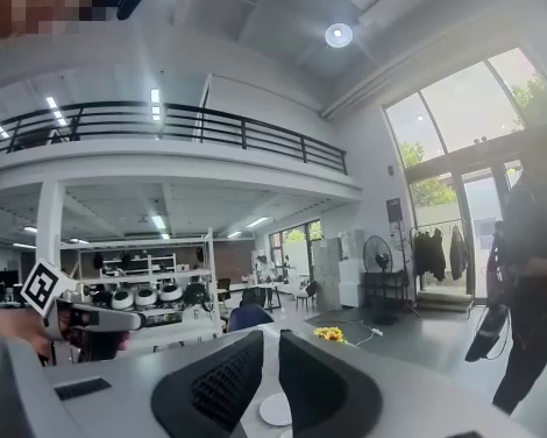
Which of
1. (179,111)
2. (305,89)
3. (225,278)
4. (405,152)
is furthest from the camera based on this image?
(225,278)

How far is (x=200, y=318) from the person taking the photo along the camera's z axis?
2.27 meters

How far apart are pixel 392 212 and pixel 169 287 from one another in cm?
443.3

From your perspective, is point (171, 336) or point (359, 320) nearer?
point (171, 336)

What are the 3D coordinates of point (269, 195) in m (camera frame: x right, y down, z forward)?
(-0.087, -0.513, 3.723)

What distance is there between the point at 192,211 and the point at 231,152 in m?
2.16

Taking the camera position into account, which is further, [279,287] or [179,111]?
[279,287]

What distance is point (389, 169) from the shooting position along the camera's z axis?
142.28 inches

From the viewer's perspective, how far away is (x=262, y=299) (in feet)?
7.59

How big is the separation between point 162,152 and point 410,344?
405.7cm

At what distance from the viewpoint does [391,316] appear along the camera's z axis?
268.7cm

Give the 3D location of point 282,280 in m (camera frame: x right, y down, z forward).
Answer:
(0.295, 2.039, 5.540)

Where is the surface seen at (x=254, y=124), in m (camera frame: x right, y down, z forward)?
(-0.366, -1.847, 3.208)

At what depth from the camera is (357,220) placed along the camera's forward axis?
13.865 ft

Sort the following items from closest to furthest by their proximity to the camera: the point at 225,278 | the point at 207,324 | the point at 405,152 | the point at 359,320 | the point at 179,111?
the point at 207,324 → the point at 179,111 → the point at 359,320 → the point at 405,152 → the point at 225,278

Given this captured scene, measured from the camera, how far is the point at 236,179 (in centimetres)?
241.6

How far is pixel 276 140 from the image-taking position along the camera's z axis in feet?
11.37

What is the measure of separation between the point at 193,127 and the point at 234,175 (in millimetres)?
1068

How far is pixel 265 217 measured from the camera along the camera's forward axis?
5050 mm

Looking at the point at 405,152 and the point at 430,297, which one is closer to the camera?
the point at 430,297

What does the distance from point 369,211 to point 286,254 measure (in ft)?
9.98

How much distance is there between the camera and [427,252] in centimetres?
274.1

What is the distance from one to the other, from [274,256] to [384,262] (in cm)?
366.5
